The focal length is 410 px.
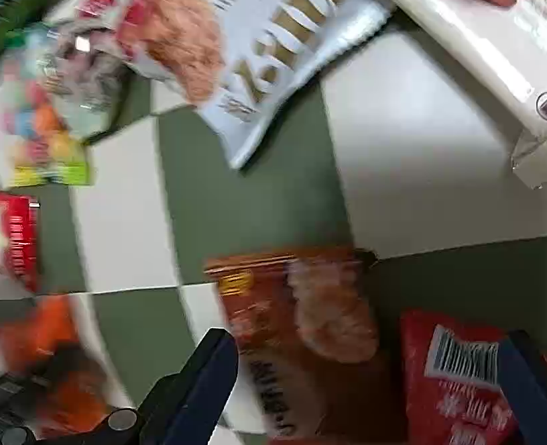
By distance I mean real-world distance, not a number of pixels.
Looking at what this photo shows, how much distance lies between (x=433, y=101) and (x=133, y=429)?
0.402 ft

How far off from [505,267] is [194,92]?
131mm

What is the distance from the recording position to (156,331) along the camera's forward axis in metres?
0.194

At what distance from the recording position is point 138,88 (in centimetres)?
18.3

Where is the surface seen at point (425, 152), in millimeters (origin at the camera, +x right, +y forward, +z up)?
(48, 125, 23)

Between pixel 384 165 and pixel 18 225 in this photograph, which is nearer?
pixel 384 165

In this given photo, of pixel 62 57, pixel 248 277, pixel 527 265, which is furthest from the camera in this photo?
pixel 62 57

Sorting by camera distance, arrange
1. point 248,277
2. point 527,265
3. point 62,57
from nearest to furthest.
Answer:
point 527,265
point 248,277
point 62,57

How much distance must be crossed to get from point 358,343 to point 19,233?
0.229 metres

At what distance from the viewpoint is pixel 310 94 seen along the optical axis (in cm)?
14.2

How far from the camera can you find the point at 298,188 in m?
0.149

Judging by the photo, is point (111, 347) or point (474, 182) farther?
point (111, 347)

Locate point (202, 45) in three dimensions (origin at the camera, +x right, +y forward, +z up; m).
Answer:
(-0.030, 0.152, 0.068)

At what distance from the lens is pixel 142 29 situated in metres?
0.164

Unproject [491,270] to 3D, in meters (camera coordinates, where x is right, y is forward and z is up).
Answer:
(0.069, 0.121, -0.016)

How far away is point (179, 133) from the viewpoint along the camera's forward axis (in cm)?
17.2

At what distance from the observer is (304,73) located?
0.135 meters

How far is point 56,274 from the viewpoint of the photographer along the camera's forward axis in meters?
0.236

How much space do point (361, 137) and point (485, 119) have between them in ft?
0.136

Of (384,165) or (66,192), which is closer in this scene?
(384,165)

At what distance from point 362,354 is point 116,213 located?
0.441 feet

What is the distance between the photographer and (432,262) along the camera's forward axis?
0.129 meters

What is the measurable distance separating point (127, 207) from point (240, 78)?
0.286ft
